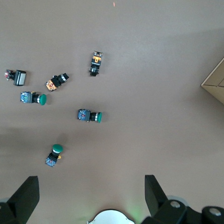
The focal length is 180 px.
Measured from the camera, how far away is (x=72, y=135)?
64.2cm

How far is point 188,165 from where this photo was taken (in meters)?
0.678

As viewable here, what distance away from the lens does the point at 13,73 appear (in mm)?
576

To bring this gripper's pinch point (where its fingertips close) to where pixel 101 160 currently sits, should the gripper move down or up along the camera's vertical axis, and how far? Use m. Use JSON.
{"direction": "down", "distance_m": 0.120}

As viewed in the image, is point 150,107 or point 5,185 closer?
point 150,107

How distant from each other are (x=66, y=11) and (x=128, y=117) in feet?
1.302

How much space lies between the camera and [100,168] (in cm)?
67.1

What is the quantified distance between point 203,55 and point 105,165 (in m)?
0.509

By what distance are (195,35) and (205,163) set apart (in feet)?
1.484

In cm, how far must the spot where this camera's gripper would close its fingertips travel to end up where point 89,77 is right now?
47.7

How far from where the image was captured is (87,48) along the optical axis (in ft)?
1.917

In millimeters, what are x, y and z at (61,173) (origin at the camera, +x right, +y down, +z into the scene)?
(-193, 232, 672)

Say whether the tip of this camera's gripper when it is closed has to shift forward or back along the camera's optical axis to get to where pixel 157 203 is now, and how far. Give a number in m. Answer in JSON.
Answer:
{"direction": "back", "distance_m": 0.048}

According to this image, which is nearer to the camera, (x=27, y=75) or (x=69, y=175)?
(x=27, y=75)

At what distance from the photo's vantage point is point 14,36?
570 millimetres

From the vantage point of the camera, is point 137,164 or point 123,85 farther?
point 137,164

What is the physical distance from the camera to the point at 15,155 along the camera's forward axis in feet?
2.142

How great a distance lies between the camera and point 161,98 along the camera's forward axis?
625mm

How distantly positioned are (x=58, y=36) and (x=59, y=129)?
0.316m

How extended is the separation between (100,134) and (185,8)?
0.490 m

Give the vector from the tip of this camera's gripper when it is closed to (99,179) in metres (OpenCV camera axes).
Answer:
(-0.029, 0.193, 0.517)

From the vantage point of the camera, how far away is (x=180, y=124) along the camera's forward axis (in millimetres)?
645

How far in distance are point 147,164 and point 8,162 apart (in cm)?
51.9

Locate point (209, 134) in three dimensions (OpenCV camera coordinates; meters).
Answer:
(0.346, 0.081, 0.656)

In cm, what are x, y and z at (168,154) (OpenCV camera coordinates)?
(20.6, 15.4, 66.7)
